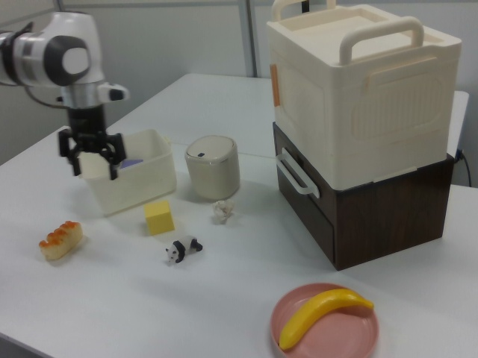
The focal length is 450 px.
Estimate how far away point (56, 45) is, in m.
0.788
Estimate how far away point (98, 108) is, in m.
0.945
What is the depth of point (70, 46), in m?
0.808
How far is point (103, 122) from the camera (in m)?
0.956
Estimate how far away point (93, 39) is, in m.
0.885
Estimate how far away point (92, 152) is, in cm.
98.0
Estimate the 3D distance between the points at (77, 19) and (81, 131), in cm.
22.0
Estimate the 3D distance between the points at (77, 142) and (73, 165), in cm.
6.6
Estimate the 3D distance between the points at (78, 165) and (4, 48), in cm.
30.2
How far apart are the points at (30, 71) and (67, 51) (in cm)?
7.2
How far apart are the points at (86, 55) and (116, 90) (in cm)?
10.7
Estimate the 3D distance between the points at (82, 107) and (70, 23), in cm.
16.4
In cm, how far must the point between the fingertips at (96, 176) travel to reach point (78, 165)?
4.9
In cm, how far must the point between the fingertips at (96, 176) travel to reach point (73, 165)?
5.5
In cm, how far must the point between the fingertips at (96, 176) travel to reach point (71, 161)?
6.4
